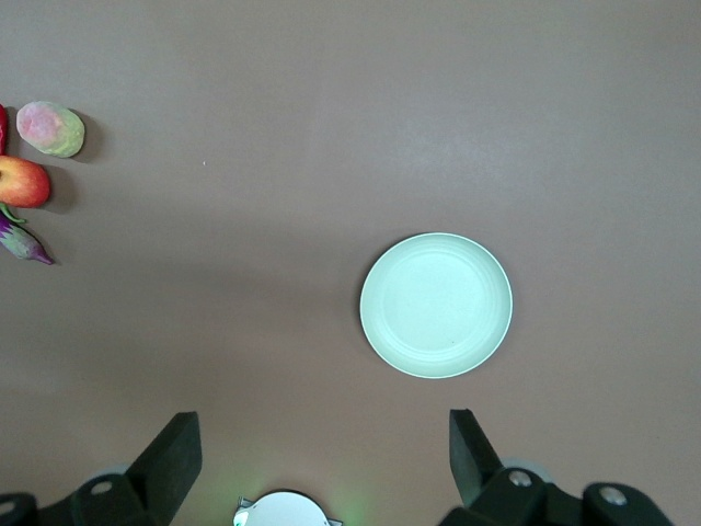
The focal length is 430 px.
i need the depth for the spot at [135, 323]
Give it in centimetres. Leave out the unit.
68.4
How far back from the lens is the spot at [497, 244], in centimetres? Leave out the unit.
62.2
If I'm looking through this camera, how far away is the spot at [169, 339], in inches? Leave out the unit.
26.9
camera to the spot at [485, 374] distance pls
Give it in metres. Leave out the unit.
0.659
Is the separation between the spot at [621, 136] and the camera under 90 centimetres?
Yes
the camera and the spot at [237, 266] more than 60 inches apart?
No
